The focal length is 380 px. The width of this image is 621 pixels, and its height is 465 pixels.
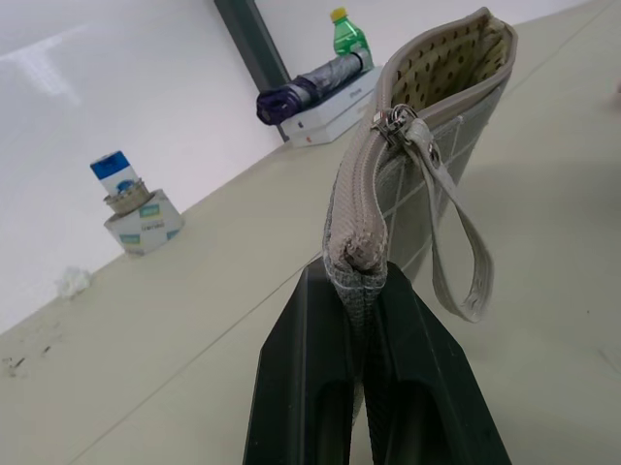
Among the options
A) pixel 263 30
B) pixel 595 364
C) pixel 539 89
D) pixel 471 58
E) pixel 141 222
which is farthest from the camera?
pixel 263 30

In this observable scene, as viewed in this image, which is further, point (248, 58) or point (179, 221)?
point (248, 58)

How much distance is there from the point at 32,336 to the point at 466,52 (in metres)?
0.53

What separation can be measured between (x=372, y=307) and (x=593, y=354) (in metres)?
0.12

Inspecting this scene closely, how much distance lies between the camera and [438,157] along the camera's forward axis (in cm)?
10.3

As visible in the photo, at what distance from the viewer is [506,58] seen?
162 mm

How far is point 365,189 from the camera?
0.262 feet

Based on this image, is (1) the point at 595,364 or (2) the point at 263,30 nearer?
(1) the point at 595,364

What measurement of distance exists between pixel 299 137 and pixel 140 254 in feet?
0.95

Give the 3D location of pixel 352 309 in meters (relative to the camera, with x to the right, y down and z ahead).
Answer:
(0.008, 0.014, 0.070)

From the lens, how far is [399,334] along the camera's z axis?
0.06 m

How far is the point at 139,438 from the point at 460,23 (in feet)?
0.89

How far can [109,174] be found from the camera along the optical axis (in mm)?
484

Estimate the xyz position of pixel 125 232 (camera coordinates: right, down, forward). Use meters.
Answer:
(-0.243, -0.002, 0.503)

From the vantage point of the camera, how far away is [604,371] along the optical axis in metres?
0.13

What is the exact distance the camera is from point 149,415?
235 mm

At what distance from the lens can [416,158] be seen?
102 mm

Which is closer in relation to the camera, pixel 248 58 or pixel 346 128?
pixel 346 128

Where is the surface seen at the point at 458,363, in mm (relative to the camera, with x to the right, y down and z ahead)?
(25, 21, 63)

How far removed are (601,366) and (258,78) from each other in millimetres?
937

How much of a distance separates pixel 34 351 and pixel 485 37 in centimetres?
49.6

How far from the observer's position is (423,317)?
6.8 centimetres

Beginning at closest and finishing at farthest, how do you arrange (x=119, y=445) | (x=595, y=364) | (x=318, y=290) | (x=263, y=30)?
(x=318, y=290) → (x=595, y=364) → (x=119, y=445) → (x=263, y=30)
